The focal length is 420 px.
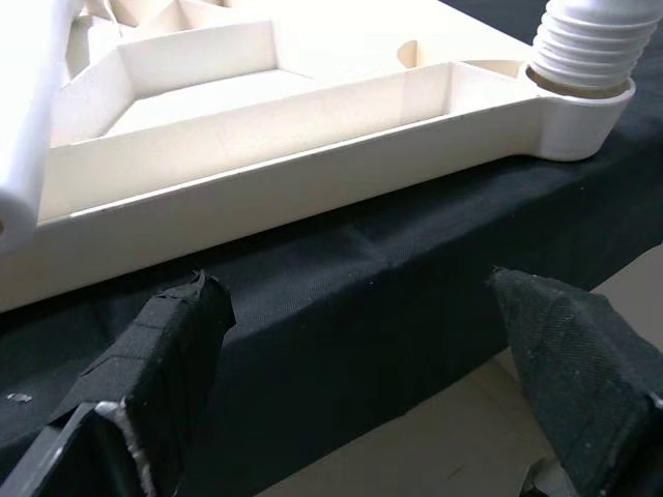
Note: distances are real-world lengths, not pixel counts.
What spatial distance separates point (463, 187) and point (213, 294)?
15.8 centimetres

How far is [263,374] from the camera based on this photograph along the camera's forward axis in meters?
0.169

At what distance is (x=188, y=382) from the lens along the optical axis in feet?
0.252

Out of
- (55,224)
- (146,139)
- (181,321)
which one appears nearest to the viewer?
(181,321)

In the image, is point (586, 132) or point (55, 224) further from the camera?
point (586, 132)

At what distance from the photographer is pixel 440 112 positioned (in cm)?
25.0

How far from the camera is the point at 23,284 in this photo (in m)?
0.160

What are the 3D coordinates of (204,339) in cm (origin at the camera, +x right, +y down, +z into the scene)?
(-2.7, 1.9, 8.6)

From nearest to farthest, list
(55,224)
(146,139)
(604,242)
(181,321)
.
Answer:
1. (181,321)
2. (55,224)
3. (146,139)
4. (604,242)

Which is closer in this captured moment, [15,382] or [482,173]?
[15,382]

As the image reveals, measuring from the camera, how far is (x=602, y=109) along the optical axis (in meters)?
0.204

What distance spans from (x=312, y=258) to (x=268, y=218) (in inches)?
1.03

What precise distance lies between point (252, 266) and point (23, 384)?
3.58 inches

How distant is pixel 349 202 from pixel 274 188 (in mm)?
39

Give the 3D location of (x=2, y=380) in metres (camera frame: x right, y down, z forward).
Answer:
(-0.118, 0.047, 0.149)

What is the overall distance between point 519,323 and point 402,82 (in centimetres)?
18.0

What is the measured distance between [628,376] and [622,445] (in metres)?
0.010

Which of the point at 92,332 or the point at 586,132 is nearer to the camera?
the point at 92,332

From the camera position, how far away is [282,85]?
0.309 metres

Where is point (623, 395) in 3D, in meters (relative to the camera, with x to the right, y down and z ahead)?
(0.043, 0.022, 0.062)

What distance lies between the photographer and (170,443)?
7.1cm

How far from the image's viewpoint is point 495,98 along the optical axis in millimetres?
227

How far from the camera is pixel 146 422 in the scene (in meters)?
0.063
